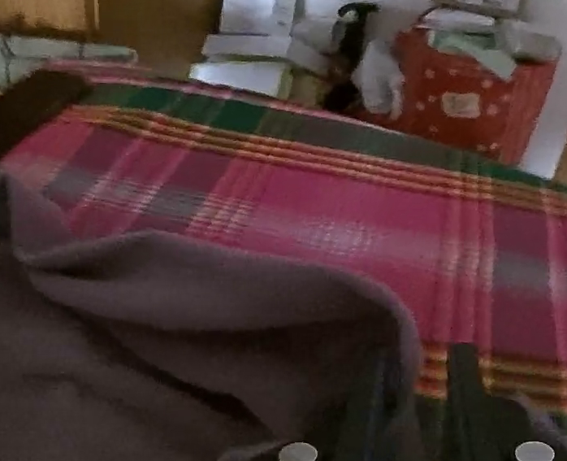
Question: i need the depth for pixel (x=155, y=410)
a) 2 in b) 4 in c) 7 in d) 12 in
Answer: c

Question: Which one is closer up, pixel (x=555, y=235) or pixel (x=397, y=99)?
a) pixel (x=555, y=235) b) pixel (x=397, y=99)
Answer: a

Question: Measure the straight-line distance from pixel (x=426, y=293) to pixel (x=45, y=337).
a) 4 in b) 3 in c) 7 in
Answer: c

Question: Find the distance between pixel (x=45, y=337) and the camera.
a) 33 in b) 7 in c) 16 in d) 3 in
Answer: b

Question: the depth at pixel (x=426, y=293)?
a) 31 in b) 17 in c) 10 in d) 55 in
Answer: c

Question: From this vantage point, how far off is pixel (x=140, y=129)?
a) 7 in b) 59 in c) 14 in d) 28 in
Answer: c

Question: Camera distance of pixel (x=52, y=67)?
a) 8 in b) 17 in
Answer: b

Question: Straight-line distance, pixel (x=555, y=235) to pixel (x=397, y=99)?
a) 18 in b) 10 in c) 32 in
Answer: c

